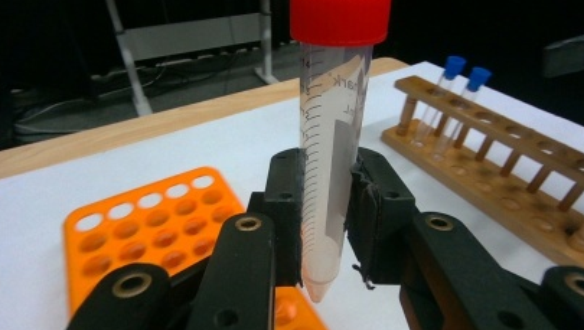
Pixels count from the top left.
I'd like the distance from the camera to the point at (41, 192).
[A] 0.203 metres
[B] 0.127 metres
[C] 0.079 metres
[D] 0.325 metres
[D] 0.325 metres
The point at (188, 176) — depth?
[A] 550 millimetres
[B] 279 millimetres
[B] 279 millimetres
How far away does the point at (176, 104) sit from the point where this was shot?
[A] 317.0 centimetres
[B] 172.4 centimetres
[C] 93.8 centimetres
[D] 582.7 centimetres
[B] 172.4 centimetres
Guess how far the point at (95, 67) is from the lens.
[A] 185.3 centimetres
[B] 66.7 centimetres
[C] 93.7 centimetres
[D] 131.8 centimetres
[A] 185.3 centimetres
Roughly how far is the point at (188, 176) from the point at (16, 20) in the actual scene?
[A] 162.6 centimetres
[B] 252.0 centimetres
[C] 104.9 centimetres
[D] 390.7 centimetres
[A] 162.6 centimetres
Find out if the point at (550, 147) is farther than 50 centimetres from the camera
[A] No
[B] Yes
[A] No
